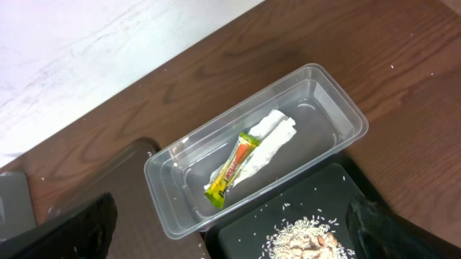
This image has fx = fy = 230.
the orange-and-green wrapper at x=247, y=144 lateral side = right
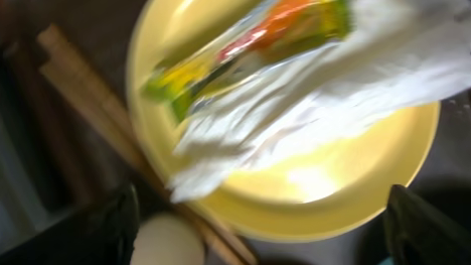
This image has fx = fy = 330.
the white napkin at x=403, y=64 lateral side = right
